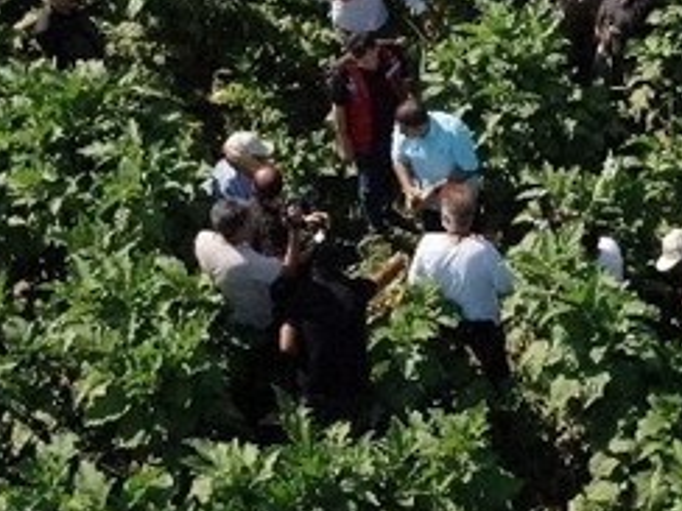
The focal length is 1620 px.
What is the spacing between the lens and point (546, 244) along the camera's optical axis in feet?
27.1

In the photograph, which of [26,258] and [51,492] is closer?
[51,492]

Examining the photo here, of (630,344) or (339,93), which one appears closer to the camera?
(630,344)

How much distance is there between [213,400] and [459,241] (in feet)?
4.81

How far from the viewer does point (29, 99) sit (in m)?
9.69

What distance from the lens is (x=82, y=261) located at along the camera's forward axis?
856cm

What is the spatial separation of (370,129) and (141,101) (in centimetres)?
140

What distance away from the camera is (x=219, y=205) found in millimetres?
8618

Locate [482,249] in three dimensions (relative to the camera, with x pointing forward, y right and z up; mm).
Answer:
(8239, 719, 28)

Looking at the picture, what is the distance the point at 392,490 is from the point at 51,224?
2.63 metres

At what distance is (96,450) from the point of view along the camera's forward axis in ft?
28.0

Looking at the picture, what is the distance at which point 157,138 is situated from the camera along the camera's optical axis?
9.65m

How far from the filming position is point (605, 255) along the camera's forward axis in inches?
327

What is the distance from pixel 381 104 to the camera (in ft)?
32.0

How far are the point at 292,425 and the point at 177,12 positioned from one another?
172 inches

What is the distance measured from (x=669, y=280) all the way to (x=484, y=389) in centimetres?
136

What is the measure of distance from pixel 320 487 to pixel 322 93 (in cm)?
424

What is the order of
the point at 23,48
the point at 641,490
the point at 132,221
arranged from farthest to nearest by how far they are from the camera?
the point at 23,48 → the point at 132,221 → the point at 641,490

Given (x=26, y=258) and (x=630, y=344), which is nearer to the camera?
(x=630, y=344)

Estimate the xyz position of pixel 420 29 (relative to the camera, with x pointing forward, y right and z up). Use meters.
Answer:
(11.28, 0.56, 1.58)

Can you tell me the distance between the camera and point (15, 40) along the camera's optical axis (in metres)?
10.8

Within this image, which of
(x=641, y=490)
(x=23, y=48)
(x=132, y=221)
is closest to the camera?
(x=641, y=490)

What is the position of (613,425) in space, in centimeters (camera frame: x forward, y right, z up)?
(792, 133, -84)
